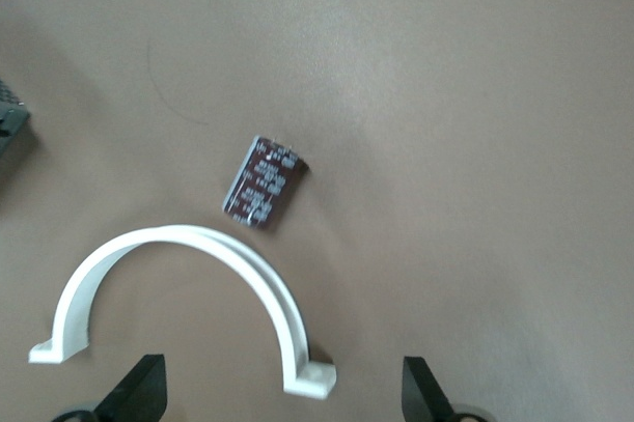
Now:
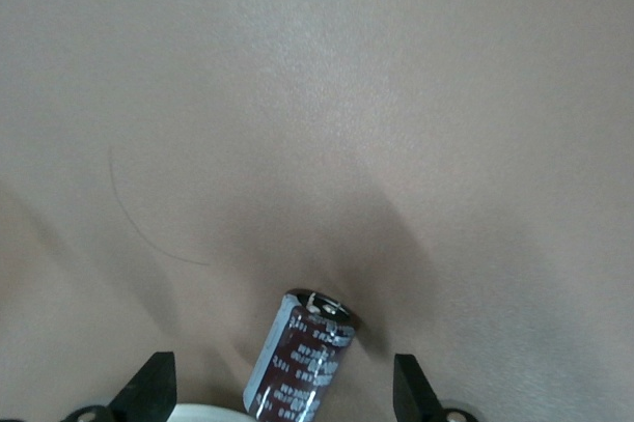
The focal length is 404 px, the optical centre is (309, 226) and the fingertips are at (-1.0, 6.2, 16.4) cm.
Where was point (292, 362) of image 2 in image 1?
[255, 173]
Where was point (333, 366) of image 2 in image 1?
[282, 180]
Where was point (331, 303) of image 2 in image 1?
[288, 147]
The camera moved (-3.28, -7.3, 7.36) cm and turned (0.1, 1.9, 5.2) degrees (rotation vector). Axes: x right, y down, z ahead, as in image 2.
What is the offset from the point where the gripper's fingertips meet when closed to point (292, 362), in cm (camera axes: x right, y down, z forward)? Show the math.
In image 1: (255, 173)
Lens distortion: small
Without the rotation = (255, 173) rotated by (-0.1, -1.9, -5.2) degrees = (237, 179)
Shift in y = 179 - 362 = -183 px
Pixels from centre = 179 - 226 = -47 px
Depth = (focal length · move down - pixels from centre · move ahead) / shift = (404 · (-7.3) - (-47) · 7.36) / (-183) = (-2949.2 - (-345.92)) / (-183) = -2603.28 / (-183) = 14.2 cm
Right of the camera = (x - centre x) · depth / focal length = (292 - 309) · 14.2 / 404 = -0.6 cm
Down from the camera = (y - centre y) · depth / focal length = (362 - 226) · 14.2 / 404 = 4.8 cm
From the fingertips = (right, down, depth) - fingertips = (-0.6, 4.8, 14.2) - (-1.0, 6.2, 16.4) = (0.4, -1.4, -2.2) cm
Would the fingertips close on that exact spot? maybe
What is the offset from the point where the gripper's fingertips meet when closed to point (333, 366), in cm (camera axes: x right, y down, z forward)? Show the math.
In image 1: (282, 180)
Lens distortion: small
Without the rotation = (282, 180) rotated by (-0.1, -1.9, -5.2) degrees = (264, 184)
Shift in y = 184 - 366 = -182 px
Pixels from centre = 184 - 226 = -42 px
Depth = (focal length · move down - pixels from centre · move ahead) / shift = (404 · (-7.3) - (-42) · 7.36) / (-182) = (-2949.2 - (-309.12)) / (-182) = -2640.08 / (-182) = 14.5 cm
Right of the camera = (x - centre x) · depth / focal length = (333 - 309) · 14.5 / 404 = 0.9 cm
Down from the camera = (y - centre y) · depth / focal length = (366 - 226) · 14.5 / 404 = 5.0 cm
From the fingertips = (right, down, depth) - fingertips = (0.9, 5.0, 14.5) - (-1.0, 6.2, 16.4) = (1.9, -1.2, -1.9) cm
Would the fingertips close on that exact spot? maybe
